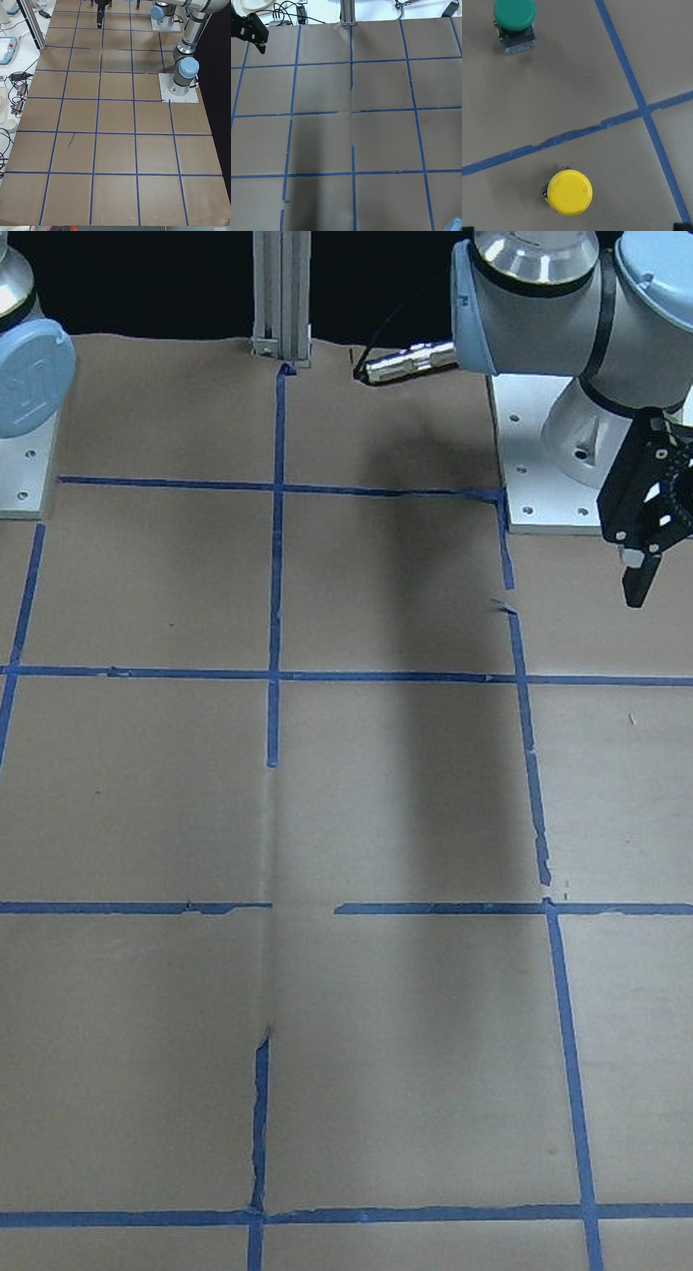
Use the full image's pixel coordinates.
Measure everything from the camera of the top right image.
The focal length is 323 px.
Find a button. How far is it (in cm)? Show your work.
Position in the image: (569, 191)
Opposite edges: (553, 176), (586, 209)
Size in pixels = sqrt((586 - 553)^2 + (209 - 176)^2) = 47 px
Physical size: about 3.9 cm
Distance = focal length * physical size / size in pixels = 323 * 3.9 / 47 = 26.8 cm
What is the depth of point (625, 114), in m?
0.367
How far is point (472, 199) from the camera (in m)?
0.344
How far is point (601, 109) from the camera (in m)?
0.366
